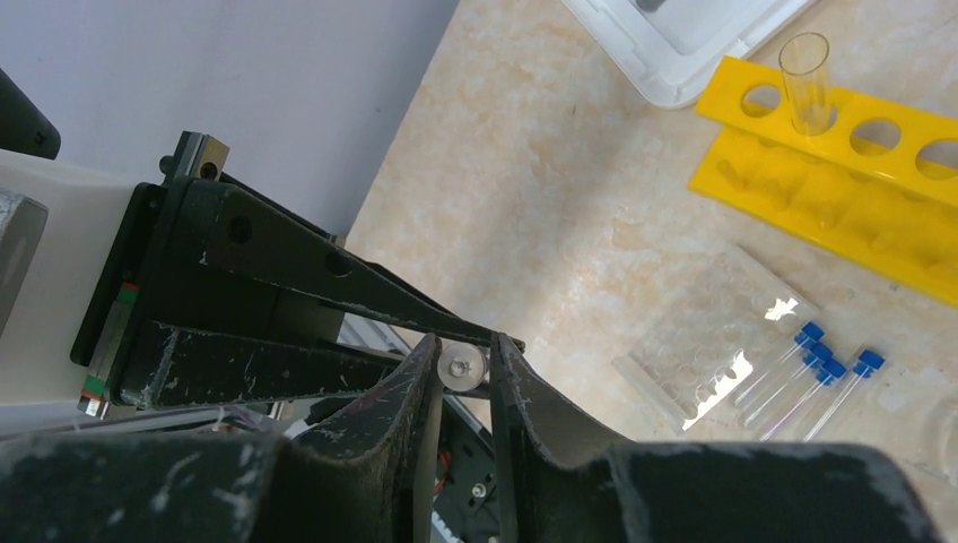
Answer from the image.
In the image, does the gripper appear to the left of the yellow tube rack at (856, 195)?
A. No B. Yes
B
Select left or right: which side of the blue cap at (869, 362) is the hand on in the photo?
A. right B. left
B
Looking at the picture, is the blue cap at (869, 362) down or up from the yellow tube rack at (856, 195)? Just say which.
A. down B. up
A
